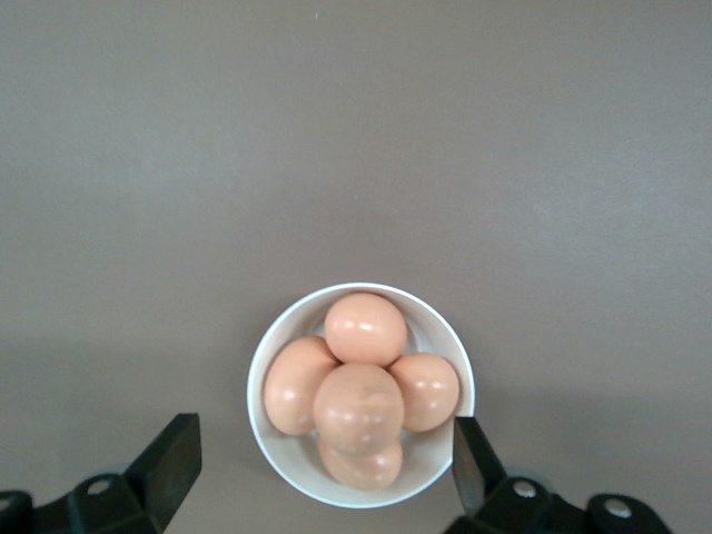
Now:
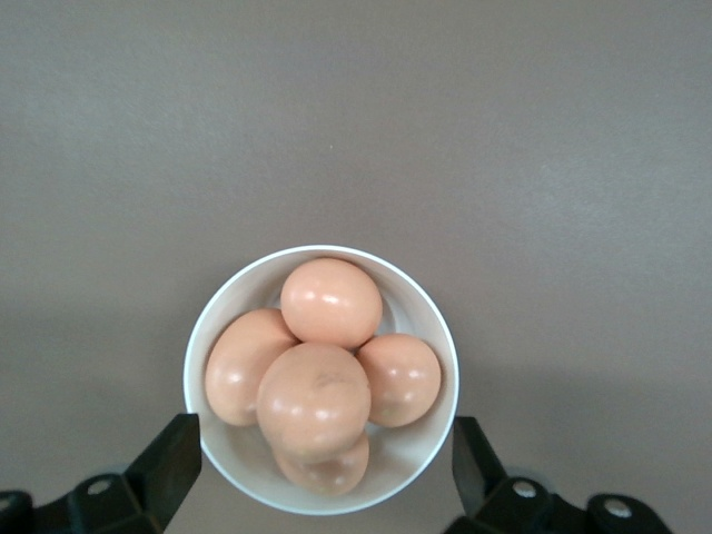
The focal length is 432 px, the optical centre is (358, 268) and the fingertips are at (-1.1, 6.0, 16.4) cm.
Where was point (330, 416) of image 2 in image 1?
[375, 420]
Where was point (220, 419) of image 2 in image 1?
[278, 430]
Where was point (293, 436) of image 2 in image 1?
[346, 438]
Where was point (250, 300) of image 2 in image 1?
[295, 331]
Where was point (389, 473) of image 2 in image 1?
[419, 471]
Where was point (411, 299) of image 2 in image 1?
[430, 323]
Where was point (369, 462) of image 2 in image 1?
[403, 462]
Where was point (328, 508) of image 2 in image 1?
[371, 502]
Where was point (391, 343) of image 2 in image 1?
[415, 360]
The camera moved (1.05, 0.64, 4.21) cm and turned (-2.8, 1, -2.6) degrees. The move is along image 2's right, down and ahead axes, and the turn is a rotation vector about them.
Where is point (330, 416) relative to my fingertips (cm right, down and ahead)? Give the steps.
In image 1: (375, 420)
Lens distortion: small
Corrected for the turn = (375, 420) rotated by (2.8, -1, 2.6) degrees = (361, 397)
Shift in x = 361 - 330 = 31 px
Pixels from centre = 361 - 358 = 3 px
Depth = (focal length * move right - pixels from centre * move ahead) / shift = (432 * 1.05 - 3 * 4.21) / 31 = (453.6 - 12.63) / 31 = 440.97 / 31 = 14.2 cm
Right of the camera = (x - centre x) * depth / focal length = (330 - 358) * 14.2 / 432 = -0.9 cm
Down from the camera = (y - centre y) * depth / focal length = (416 - 268) * 14.2 / 432 = 4.9 cm
From the fingertips = (right, down, depth) - fingertips = (-0.9, 4.9, 14.2) - (-1.1, 6.0, 16.4) = (0.2, -1.1, -2.2) cm
If I closed now, would that point be between the fingertips? maybe
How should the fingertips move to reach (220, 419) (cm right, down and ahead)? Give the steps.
In image 1: (278, 430)
Lens distortion: small
Corrected for the turn = (278, 430) rotated by (2.8, -1, 2.6) degrees = (265, 403)
Shift in x = 265 - 220 = 45 px
Pixels from centre = 265 - 358 = -93 px
Depth = (focal length * move right - pixels from centre * move ahead) / shift = (432 * 1.05 - (-93) * 4.21) / 45 = (453.6 - (-391.53)) / 45 = 845.13 / 45 = 18.8 cm
Right of the camera = (x - centre x) * depth / focal length = (220 - 358) * 18.8 / 432 = -6.0 cm
Down from the camera = (y - centre y) * depth / focal length = (419 - 268) * 18.8 / 432 = 6.6 cm
From the fingertips = (right, down, depth) - fingertips = (-6.0, 6.6, 18.8) - (-1.1, 6.0, 16.4) = (-4.9, 0.6, 2.4) cm
If I closed now, would that point be between the fingertips? no
